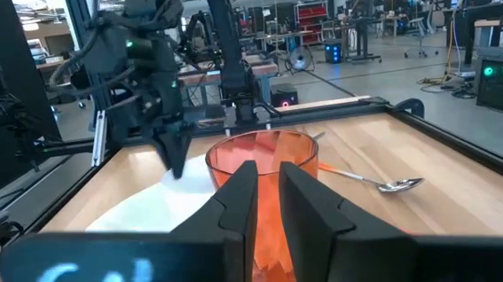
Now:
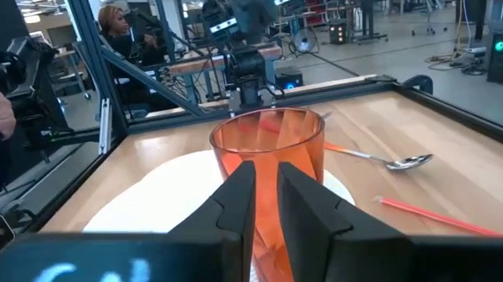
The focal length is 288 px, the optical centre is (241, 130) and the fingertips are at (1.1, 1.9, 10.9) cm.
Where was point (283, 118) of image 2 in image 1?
[278, 140]
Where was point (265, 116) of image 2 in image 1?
[261, 138]
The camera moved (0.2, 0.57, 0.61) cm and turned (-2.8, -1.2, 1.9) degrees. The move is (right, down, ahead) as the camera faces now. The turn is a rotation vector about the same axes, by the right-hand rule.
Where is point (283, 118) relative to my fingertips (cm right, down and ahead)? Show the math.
Same point in image 1: (278, 140)
Lens distortion: small
With the camera's turn undone = (278, 140) rotated by (2.8, 1.2, -1.9) degrees = (284, 125)
Shift in y = 125 - 118 = 7 px, too small to triangulate
Depth ≈ 18.6 cm
Right of the camera = (x - centre x) · depth / focal length = (283 - 241) · 18.6 / 288 = 2.7 cm
Down from the camera = (y - centre y) · depth / focal length = (118 - 130) · 18.6 / 288 = -0.8 cm
From the fingertips = (right, down, depth) - fingertips = (2.7, -0.8, 18.6) - (1.1, 1.9, 10.9) = (1.6, -2.7, 7.7) cm
Between the fingers? no
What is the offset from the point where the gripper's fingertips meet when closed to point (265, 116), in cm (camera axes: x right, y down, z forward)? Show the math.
Same point in image 1: (261, 138)
Lens distortion: small
With the camera's turn undone = (261, 138) rotated by (2.8, 1.2, -1.9) degrees = (267, 123)
Shift in y = 123 - 116 = 7 px, too small to triangulate
Depth ≈ 18.9 cm
Right of the camera = (x - centre x) · depth / focal length = (265 - 241) · 18.9 / 288 = 1.6 cm
Down from the camera = (y - centre y) · depth / focal length = (116 - 130) · 18.9 / 288 = -0.9 cm
From the fingertips = (right, down, depth) - fingertips = (1.6, -0.9, 18.9) - (1.1, 1.9, 10.9) = (0.5, -2.8, 8.0) cm
Between the fingers? no
